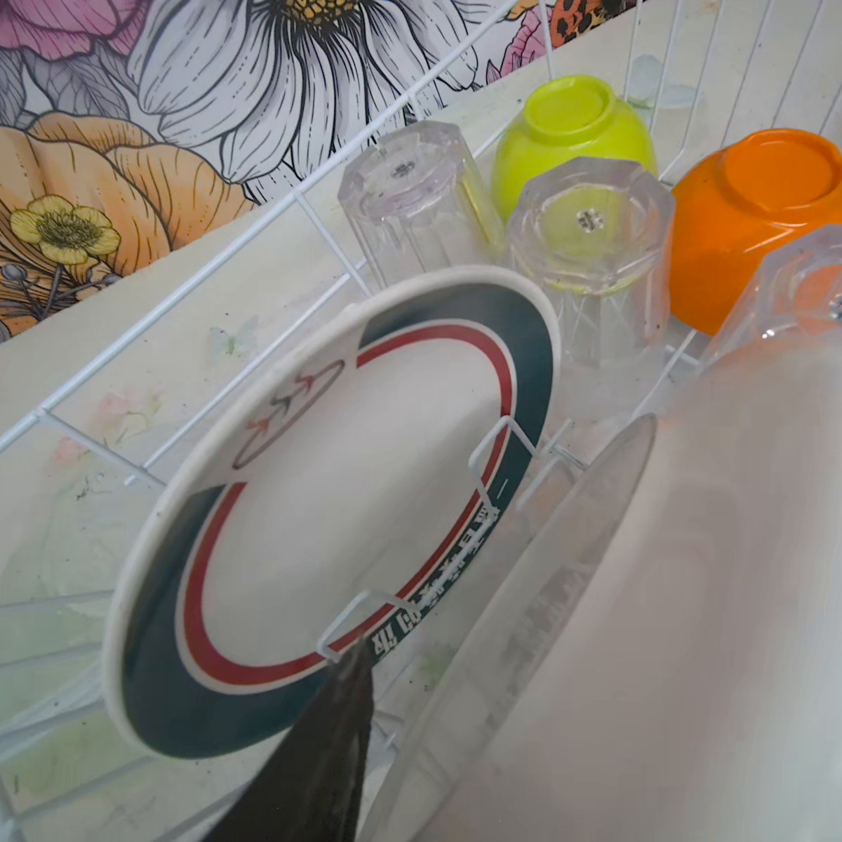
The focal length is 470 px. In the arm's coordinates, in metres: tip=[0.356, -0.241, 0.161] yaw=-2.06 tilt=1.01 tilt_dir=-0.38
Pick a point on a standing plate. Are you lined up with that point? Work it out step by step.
Standing plate: pixel (342, 495)
Spot straight below the gripper: (539, 692)
Gap right in the image: about -0.048 m
Gap up in the image: about 0.047 m
Image right, in the arm's axes = (cos(yaw), sin(yaw)) = (cos(-2.06), sin(-2.06)) = (-0.470, -0.883)
Image up, in the arm's axes = (-sin(yaw), cos(yaw)) = (0.883, -0.470)
Move = gap right * image right + gap up * image up = -0.048 * (-0.470, -0.883) + 0.047 * (0.883, -0.470) = (0.064, 0.020) m
Goal = tip + move = (0.356, -0.241) + (0.064, 0.020) = (0.420, -0.221) m
Length of the move = sqrt(0.064^2 + 0.020^2) = 0.067 m
Lined up (within 0.02 m)? 0.067 >= 0.02, so no
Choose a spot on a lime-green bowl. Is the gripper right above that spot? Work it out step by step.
Lime-green bowl: pixel (568, 123)
Spot straight below the gripper: (539, 692)
Gap right in the image: about 0.040 m
Gap up in the image: about 0.260 m
Image right, in the arm's axes = (cos(yaw), sin(yaw)) = (cos(-2.06), sin(-2.06)) = (-0.470, -0.883)
Image up, in the arm's axes = (-sin(yaw), cos(yaw)) = (0.883, -0.470)
Move = gap right * image right + gap up * image up = 0.040 * (-0.470, -0.883) + 0.260 * (0.883, -0.470) = (0.211, -0.158) m
Goal = tip + move = (0.356, -0.241) + (0.211, -0.158) = (0.567, -0.399) m
Length of the move = sqrt(0.211^2 + (-0.158)^2) = 0.264 m
Lined up (within 0.02 m)? 0.264 >= 0.02, so no
